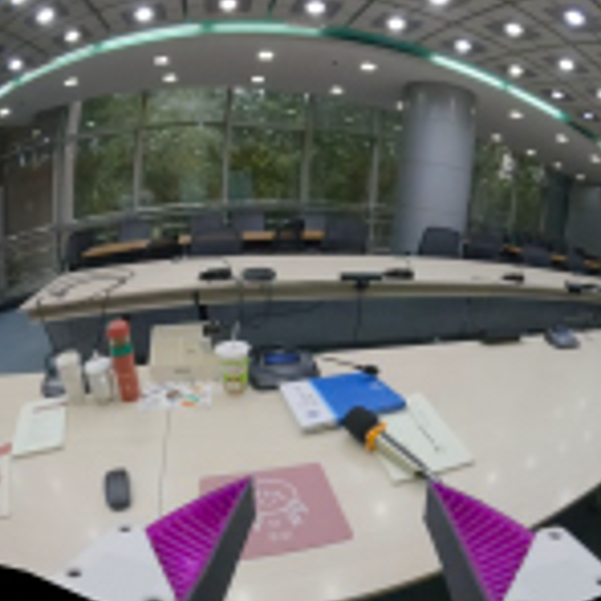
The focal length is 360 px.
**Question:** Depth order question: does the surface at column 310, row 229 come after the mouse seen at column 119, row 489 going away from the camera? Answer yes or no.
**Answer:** Yes

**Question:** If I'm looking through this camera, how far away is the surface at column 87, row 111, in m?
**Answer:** 4.216 m

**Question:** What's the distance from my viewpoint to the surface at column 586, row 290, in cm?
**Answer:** 283.7 cm

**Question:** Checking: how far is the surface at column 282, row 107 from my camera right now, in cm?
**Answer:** 523.7 cm

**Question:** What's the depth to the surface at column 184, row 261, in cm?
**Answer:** 267.9 cm

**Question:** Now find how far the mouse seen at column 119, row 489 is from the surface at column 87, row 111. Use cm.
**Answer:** 595.5 cm

